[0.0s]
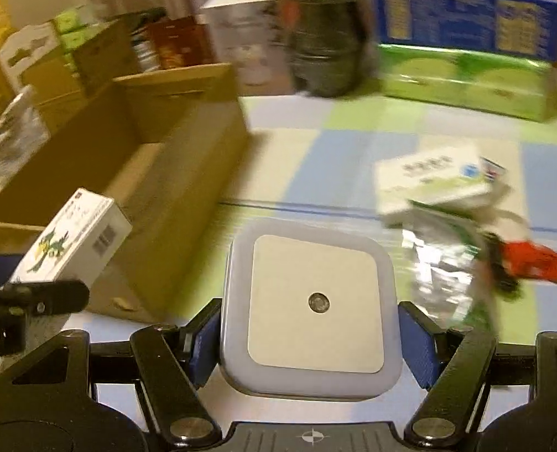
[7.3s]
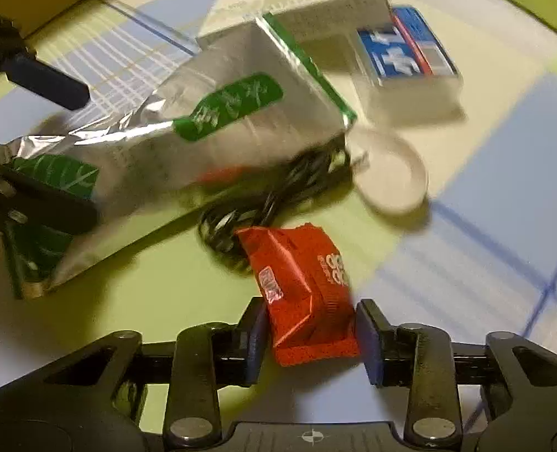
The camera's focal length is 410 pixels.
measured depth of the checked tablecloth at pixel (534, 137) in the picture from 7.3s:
22 centimetres
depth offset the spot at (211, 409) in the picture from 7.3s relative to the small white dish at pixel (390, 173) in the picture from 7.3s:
-14 centimetres
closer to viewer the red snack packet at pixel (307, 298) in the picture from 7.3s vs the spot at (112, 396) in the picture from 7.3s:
the spot at (112, 396) in the picture from 7.3s
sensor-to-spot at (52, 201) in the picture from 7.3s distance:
15 centimetres
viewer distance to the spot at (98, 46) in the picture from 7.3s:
28 centimetres
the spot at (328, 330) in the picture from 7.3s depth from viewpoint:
13 centimetres
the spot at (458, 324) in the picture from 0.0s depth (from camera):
29 centimetres
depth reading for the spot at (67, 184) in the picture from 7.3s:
17 centimetres
